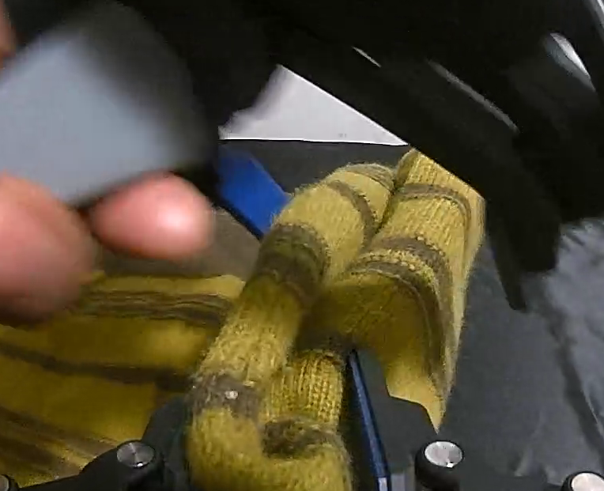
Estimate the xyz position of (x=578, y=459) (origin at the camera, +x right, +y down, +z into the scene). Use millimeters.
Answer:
(135, 106, 193)

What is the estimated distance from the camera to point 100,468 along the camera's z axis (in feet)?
0.253

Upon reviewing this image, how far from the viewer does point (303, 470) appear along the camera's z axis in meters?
0.081

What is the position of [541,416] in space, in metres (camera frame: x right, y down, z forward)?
(0.122, 0.088, 0.216)

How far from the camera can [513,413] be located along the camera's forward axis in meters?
0.220

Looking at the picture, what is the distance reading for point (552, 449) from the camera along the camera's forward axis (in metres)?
0.200

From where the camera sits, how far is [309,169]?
413 millimetres

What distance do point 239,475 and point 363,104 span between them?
0.069 m

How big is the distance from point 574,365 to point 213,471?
0.231 metres

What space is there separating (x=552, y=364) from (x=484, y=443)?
0.215ft

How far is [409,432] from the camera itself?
89 mm

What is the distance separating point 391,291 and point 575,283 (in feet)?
0.759

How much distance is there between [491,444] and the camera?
0.208 metres

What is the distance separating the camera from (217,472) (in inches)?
3.20
